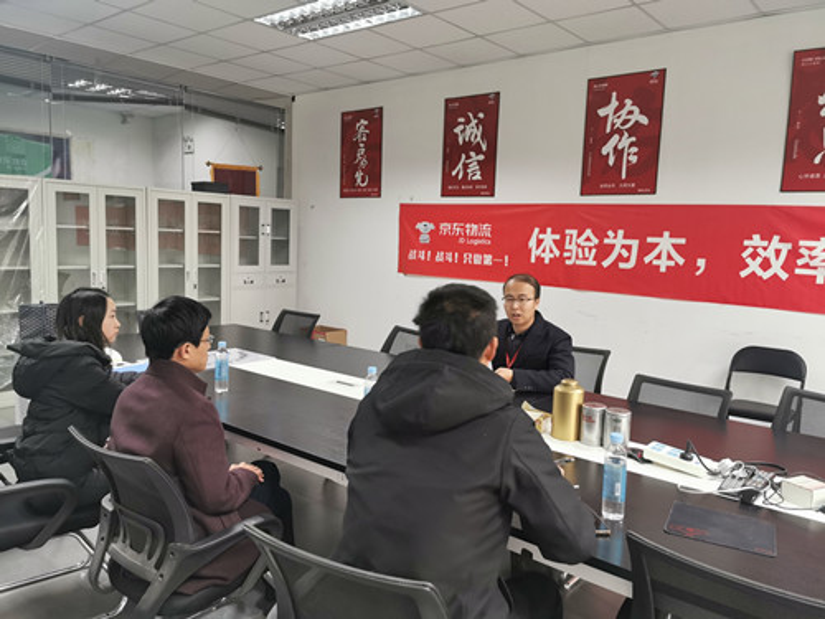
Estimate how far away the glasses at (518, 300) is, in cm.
318.6
